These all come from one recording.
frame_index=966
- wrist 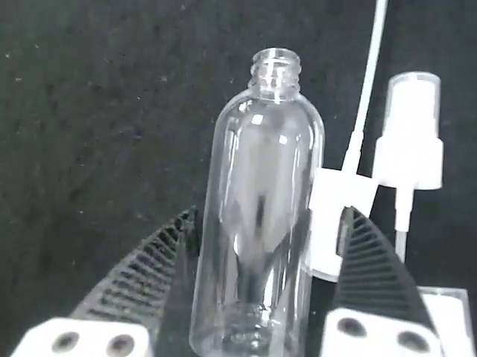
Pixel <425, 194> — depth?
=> 13.2 centimeters
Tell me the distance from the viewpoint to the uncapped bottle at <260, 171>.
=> 12.8 centimeters
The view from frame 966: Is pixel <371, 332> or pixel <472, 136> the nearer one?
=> pixel <371, 332>
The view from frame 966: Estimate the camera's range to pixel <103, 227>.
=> 15.8 centimeters
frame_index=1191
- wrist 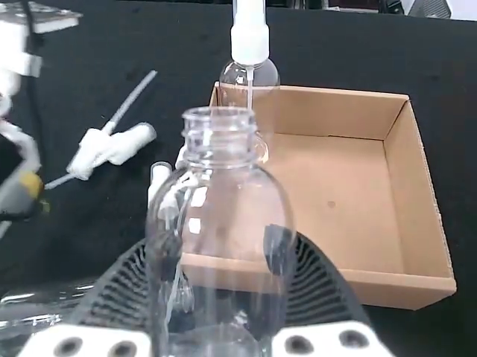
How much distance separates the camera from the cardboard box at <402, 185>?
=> 26.5 centimeters
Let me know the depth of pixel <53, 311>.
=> 22.7 centimeters
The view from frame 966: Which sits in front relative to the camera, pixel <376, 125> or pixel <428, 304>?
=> pixel <428, 304>
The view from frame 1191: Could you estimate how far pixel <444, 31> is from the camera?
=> 36.2 centimeters
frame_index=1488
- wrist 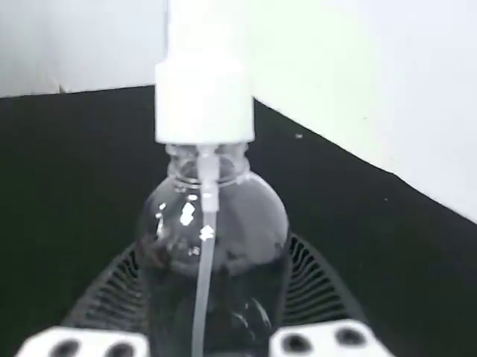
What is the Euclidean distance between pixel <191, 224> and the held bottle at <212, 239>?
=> 0.7 centimeters
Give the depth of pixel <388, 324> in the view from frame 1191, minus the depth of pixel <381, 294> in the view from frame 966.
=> 12.0 centimeters
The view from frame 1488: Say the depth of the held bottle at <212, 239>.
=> 8.8 centimeters
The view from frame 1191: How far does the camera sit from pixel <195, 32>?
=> 37.7 centimeters
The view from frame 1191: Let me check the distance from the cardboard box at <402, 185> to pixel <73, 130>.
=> 28.9 centimeters
